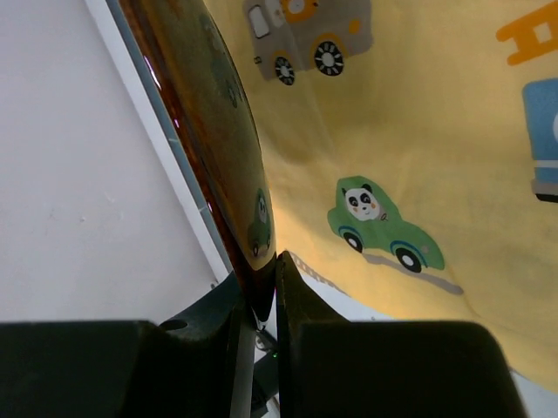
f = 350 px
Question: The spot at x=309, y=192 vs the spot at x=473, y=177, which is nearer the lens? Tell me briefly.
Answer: I'd say the spot at x=473, y=177.

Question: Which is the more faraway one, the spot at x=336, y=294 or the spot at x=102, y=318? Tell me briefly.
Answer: It would be the spot at x=102, y=318.

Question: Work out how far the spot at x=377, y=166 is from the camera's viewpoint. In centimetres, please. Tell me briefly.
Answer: The depth is 18.8 cm.

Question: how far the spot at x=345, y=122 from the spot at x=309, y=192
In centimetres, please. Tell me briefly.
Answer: It comes to 8.3 cm.

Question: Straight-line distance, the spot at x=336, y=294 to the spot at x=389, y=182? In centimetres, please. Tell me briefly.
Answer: Roughly 15.9 cm.

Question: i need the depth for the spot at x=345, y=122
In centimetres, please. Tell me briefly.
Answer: Estimated at 18.9 cm.

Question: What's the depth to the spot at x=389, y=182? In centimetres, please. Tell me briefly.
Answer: About 18.7 cm.

